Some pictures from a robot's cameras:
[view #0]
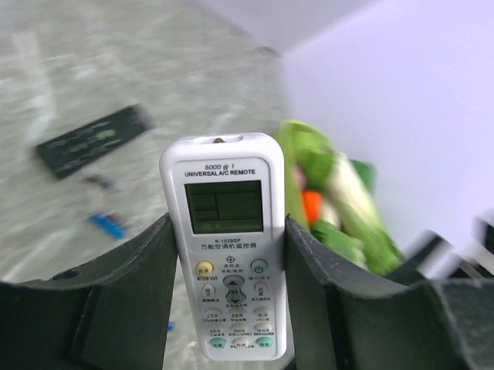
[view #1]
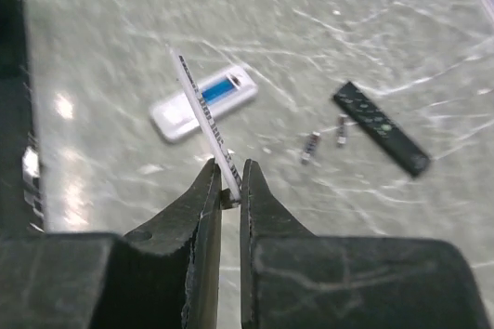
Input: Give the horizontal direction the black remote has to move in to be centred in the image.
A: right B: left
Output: B
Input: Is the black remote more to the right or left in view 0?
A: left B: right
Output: A
